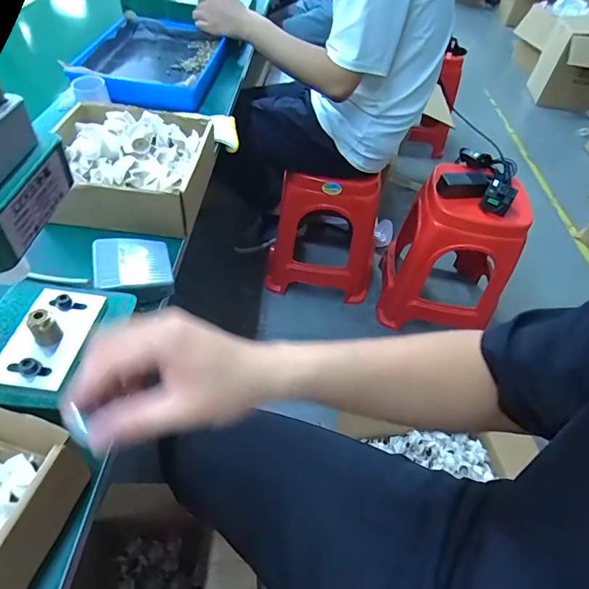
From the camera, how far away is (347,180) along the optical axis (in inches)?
43.51

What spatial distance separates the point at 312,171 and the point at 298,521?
2.927 ft

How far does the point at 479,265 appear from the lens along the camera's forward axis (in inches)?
58.97

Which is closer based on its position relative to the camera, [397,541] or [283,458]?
[397,541]

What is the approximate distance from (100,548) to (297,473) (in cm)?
68.8

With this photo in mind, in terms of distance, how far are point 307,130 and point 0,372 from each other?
2.873 ft

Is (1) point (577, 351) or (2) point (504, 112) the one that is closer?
(1) point (577, 351)

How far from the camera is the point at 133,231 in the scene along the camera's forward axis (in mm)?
523

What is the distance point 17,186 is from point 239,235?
4.031ft

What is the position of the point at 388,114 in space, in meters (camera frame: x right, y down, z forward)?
(0.223, -0.426, 0.960)

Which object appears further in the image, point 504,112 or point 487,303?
point 504,112

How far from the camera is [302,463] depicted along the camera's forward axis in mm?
459

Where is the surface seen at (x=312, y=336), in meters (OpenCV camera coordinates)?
(0.060, 0.137, 1.304)

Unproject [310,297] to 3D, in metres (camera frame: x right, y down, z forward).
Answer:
(0.056, 0.011, 1.395)

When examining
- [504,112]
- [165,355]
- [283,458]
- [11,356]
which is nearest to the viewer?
[165,355]

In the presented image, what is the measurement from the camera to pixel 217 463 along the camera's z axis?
0.45 meters

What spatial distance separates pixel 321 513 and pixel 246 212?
109.4cm

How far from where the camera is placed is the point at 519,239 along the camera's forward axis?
1071 millimetres

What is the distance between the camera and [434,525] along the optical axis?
0.41 metres

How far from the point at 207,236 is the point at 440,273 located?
2.932 feet

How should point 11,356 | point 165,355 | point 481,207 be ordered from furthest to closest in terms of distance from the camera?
point 481,207
point 11,356
point 165,355

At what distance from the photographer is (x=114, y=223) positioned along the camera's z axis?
0.51 meters

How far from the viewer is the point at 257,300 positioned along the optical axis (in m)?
1.38
